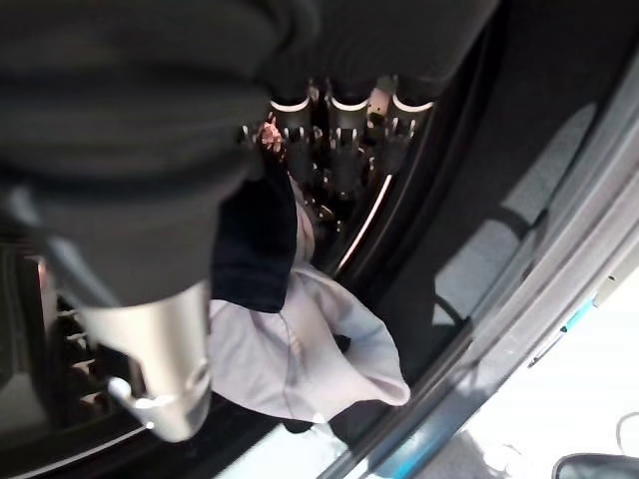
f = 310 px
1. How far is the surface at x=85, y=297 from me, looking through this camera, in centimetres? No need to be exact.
6
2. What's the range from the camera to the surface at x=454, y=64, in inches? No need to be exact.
3
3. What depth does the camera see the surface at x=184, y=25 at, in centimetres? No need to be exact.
4
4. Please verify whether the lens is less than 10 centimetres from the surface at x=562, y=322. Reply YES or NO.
NO
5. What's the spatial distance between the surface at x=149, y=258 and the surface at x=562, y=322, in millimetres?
225
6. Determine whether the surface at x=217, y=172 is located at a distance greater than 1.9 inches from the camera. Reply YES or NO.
YES
